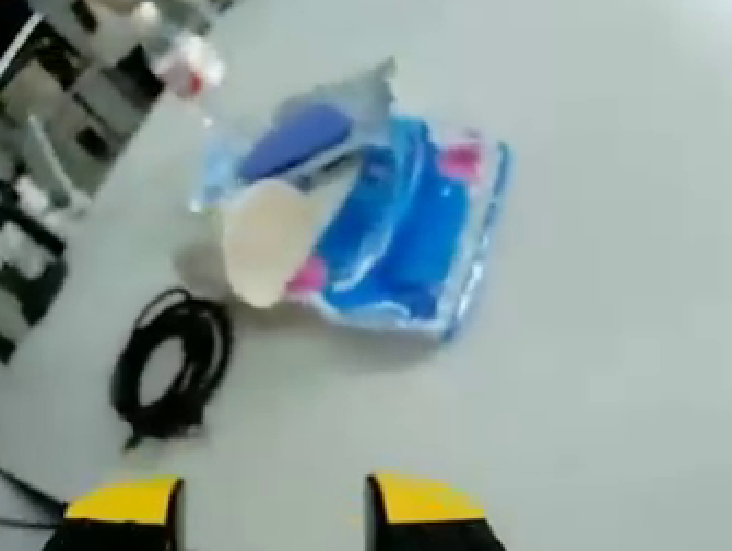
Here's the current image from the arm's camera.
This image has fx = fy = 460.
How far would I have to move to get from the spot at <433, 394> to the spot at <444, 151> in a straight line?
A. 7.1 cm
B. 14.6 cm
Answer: B. 14.6 cm
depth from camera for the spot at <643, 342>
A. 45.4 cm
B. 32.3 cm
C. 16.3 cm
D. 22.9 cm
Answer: C. 16.3 cm
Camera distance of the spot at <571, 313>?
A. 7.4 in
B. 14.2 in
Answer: A. 7.4 in
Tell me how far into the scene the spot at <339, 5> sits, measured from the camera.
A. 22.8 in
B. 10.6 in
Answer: A. 22.8 in
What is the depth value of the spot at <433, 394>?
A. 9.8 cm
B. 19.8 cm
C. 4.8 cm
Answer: B. 19.8 cm
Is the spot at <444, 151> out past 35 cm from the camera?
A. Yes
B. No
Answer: B. No
